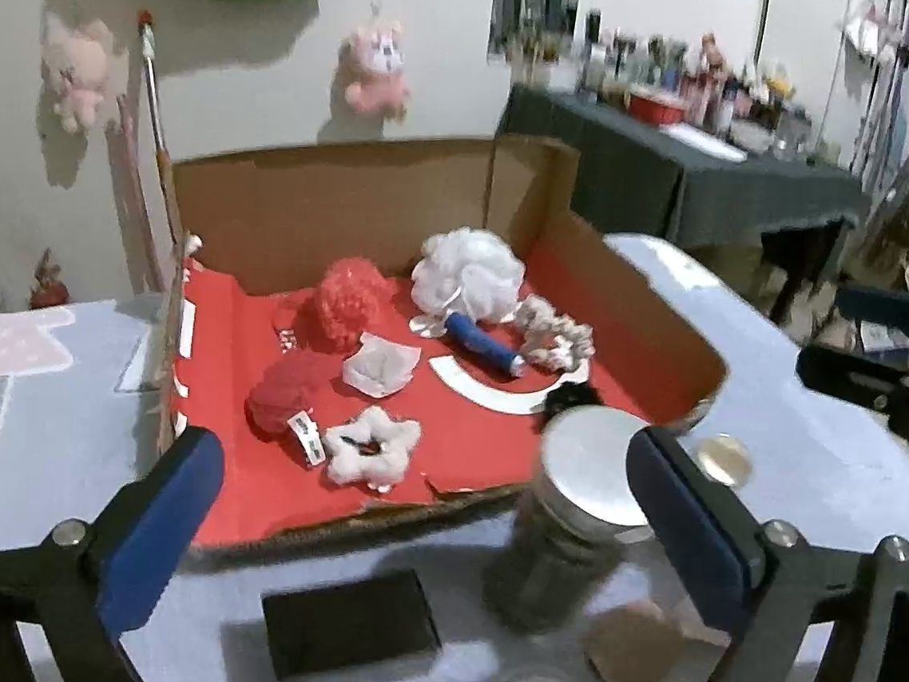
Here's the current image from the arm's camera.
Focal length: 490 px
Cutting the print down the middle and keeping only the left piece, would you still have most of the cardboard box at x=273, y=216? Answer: yes
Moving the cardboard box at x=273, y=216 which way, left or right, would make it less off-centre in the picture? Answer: right
